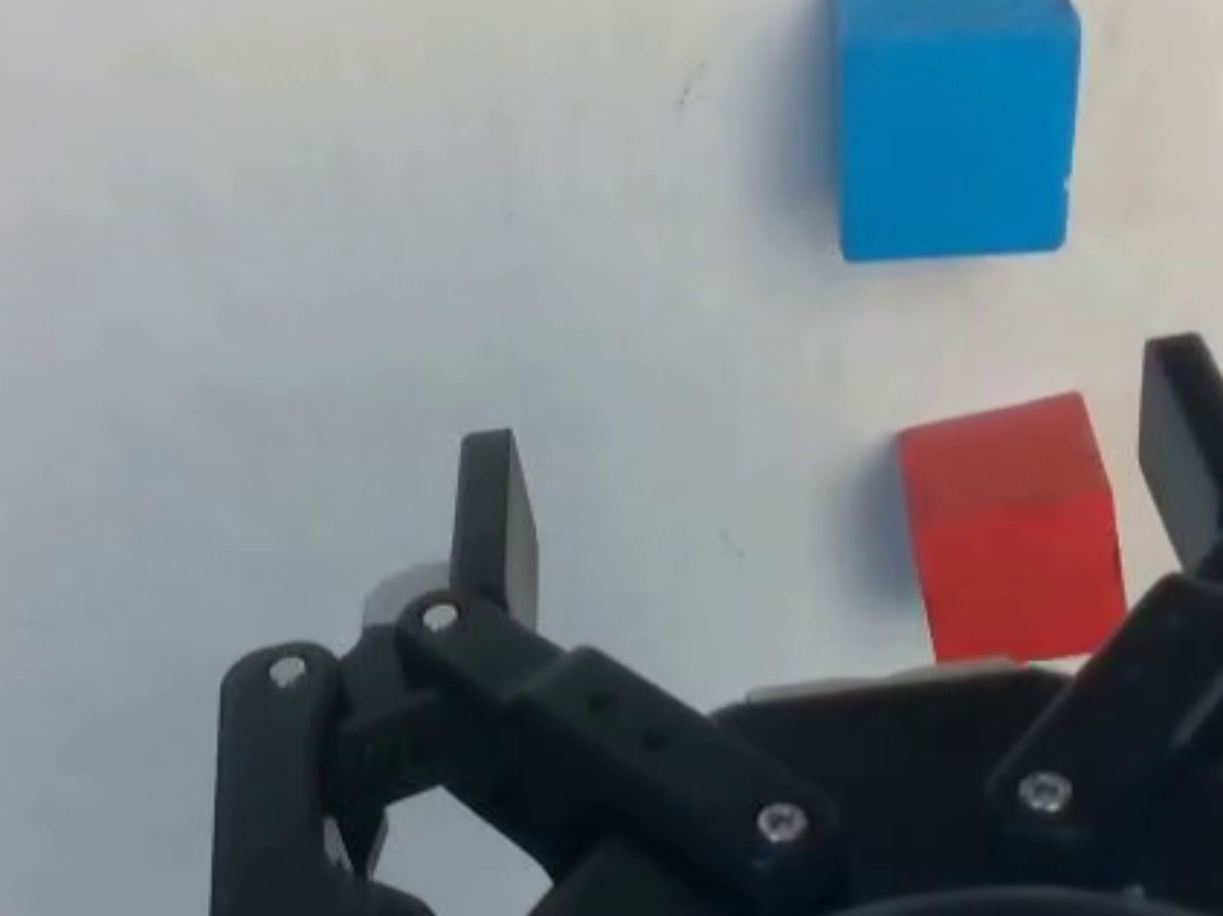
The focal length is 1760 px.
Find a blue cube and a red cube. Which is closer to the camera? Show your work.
Blue cube: pixel (954, 56), depth ~ 36.7 cm
Red cube: pixel (1012, 534), depth ~ 43.4 cm
Comparison: 36.7 < 43.4
Answer: blue cube
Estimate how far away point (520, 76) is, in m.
0.424
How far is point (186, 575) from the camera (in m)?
0.518
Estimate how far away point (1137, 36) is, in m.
0.410
